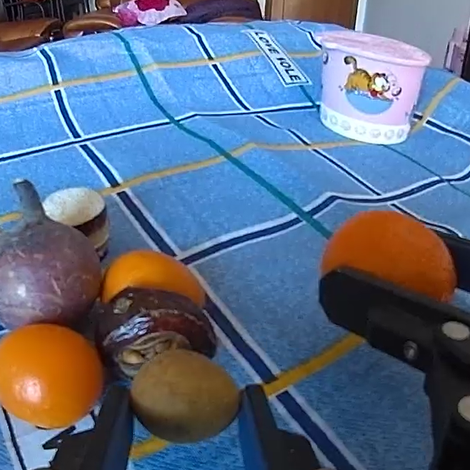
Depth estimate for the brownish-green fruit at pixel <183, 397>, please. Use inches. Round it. 4
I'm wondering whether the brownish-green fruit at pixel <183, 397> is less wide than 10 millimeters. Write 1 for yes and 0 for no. 0
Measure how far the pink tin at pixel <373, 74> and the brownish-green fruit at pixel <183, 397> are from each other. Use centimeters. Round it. 31
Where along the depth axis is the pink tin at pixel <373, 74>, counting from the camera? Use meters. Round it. 0.29
